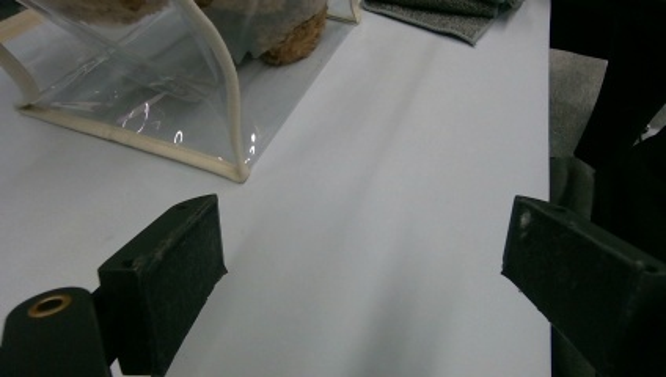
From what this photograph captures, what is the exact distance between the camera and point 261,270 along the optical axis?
20.0cm

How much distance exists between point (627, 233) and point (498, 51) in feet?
0.683

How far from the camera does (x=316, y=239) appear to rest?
0.214 m

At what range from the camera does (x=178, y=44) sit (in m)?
0.339

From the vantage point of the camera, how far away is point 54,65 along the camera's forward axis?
0.313m

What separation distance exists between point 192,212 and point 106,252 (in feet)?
0.528

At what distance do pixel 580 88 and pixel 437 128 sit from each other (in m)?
1.554

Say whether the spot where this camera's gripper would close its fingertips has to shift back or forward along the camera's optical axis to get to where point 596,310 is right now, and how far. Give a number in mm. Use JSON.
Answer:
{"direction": "back", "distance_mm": 46}

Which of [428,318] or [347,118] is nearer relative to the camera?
[428,318]

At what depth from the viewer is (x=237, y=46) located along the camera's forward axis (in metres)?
0.300

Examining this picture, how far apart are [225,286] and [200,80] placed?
0.198 m

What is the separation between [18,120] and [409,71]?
1.088ft

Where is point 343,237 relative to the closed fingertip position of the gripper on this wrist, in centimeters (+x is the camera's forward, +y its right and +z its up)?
(10.1, -0.3, -2.4)

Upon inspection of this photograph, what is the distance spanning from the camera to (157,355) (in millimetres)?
65

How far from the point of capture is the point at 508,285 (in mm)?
199

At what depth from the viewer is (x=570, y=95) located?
55.56 inches

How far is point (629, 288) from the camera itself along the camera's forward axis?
6.1cm

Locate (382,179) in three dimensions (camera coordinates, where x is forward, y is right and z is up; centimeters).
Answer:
(24.5, 3.5, 0.6)

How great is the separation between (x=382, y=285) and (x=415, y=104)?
0.550 feet

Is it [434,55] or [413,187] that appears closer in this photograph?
[413,187]

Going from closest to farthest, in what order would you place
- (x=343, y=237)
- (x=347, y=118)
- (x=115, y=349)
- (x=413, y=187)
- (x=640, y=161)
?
(x=115, y=349)
(x=343, y=237)
(x=413, y=187)
(x=347, y=118)
(x=640, y=161)

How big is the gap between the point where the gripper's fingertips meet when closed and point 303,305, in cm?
9.8

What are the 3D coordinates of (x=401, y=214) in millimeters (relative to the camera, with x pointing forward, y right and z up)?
(227, 45, -17)

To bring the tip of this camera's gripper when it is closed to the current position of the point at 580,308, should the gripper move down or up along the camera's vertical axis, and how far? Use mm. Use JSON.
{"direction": "down", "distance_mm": 18}

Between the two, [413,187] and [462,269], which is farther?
[413,187]

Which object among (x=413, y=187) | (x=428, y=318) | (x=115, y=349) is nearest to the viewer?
(x=115, y=349)

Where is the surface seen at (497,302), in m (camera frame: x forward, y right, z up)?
(0.192, 0.093, -0.065)
